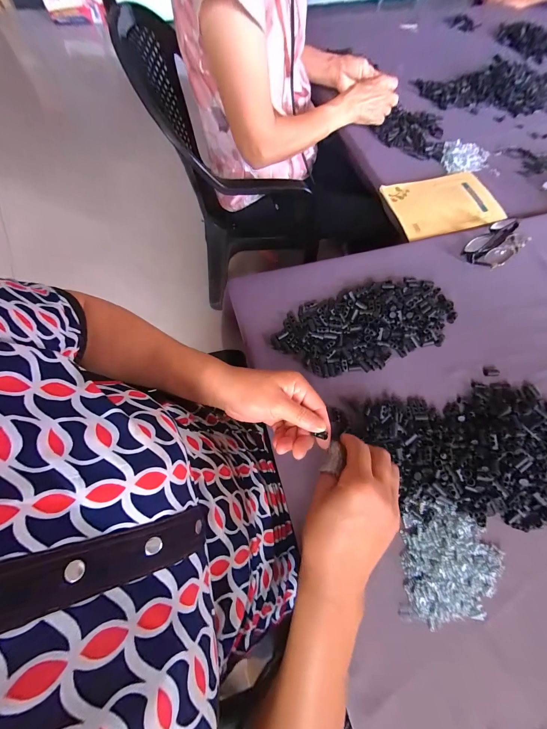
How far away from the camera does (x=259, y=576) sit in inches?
12.03

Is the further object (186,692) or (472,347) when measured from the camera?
(472,347)

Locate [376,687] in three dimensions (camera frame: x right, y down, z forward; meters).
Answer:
(0.100, 0.314, 0.271)

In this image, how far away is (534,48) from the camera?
2.727ft

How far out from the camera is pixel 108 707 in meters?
0.135

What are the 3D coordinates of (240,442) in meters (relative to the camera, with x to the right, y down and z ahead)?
(-0.043, 0.103, 0.365)

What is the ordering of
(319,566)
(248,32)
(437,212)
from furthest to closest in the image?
(437,212) > (248,32) > (319,566)

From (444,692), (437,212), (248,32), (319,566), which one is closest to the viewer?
(319,566)

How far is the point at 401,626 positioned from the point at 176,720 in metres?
0.262

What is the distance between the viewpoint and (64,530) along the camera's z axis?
163mm

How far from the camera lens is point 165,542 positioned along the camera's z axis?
190 mm

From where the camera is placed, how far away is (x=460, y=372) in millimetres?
401

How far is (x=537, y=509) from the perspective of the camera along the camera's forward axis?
1.084 feet

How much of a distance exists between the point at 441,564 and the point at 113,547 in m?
0.325

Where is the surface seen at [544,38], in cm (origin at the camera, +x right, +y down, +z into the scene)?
(80.9, -97.2, 83.1)

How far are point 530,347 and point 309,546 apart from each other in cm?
44.8

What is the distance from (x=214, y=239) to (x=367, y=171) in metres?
0.434

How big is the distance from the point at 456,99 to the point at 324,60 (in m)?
0.350

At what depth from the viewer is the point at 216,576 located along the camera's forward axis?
0.242 m

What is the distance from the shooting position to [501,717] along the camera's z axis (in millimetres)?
268

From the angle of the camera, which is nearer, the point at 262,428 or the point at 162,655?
the point at 162,655

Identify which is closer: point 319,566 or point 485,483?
point 319,566

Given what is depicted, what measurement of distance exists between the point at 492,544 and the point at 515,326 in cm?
32.2
